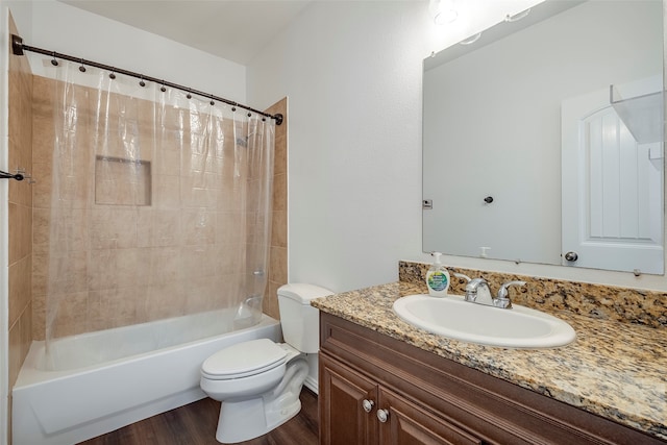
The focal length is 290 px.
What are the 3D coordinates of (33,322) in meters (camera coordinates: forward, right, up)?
(1.79, -1.87, -0.62)

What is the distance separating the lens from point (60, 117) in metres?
1.59

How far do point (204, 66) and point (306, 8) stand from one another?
1096 mm

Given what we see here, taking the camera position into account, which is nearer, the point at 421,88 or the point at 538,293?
the point at 538,293

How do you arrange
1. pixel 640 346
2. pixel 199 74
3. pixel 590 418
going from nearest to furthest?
1. pixel 590 418
2. pixel 640 346
3. pixel 199 74

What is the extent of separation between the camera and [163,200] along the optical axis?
2053 mm

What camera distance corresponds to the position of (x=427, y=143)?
4.26 ft

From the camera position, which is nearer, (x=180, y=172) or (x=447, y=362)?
(x=447, y=362)

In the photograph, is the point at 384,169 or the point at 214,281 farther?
the point at 214,281

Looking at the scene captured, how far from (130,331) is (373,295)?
1.80 metres

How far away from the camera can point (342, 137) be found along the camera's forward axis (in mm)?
1726

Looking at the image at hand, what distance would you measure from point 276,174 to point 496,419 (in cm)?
207

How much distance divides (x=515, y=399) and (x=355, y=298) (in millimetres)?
601

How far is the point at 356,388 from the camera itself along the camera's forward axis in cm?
92

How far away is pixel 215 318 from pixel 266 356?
812mm

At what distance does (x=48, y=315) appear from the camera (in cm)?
153

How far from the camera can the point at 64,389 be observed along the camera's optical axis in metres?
1.40

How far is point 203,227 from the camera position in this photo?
7.04 feet

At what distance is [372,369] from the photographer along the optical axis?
88 centimetres

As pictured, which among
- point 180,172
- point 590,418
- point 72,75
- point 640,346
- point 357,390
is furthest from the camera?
point 180,172

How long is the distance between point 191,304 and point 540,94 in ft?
7.78

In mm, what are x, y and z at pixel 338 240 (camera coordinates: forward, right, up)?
(1766, 29, -109)

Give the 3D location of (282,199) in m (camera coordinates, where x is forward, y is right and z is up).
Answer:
(2.25, -0.40, 0.18)
